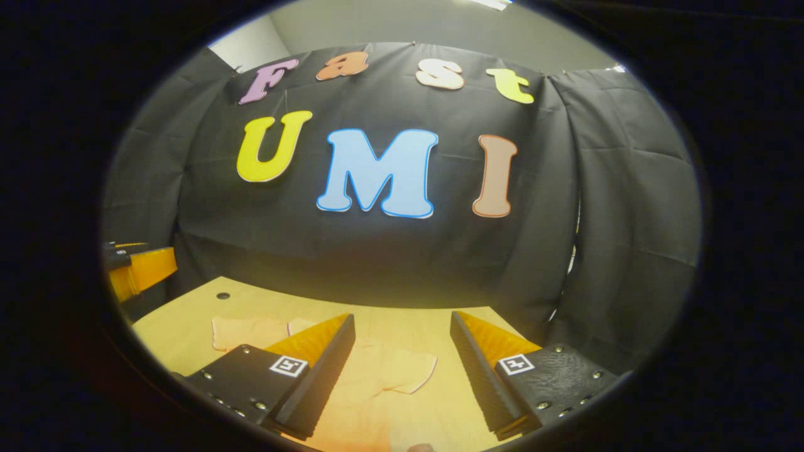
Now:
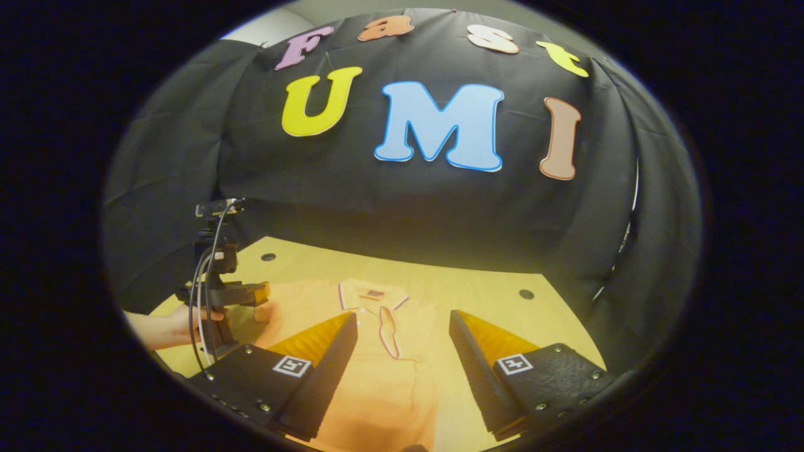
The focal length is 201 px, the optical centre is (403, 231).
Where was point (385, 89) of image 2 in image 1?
[330, 137]
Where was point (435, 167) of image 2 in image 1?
[371, 216]
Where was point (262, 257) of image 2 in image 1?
[218, 295]
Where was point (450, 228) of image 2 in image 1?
[388, 272]
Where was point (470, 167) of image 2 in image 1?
[403, 215]
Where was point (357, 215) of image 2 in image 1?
[302, 260]
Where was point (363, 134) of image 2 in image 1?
[309, 182]
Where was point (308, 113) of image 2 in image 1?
[260, 158]
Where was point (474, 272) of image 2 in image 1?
[417, 311]
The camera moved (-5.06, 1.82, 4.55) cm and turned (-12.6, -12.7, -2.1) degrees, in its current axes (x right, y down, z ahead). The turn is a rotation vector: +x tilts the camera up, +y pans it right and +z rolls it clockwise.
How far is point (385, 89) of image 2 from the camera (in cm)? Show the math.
In image 1: (330, 137)
Lens distortion: too large to triangulate
Estimated depth ≈ 45.1 cm
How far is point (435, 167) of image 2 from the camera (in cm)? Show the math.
In image 1: (371, 216)
Lens distortion: too large to triangulate
Estimated depth ≈ 52.2 cm
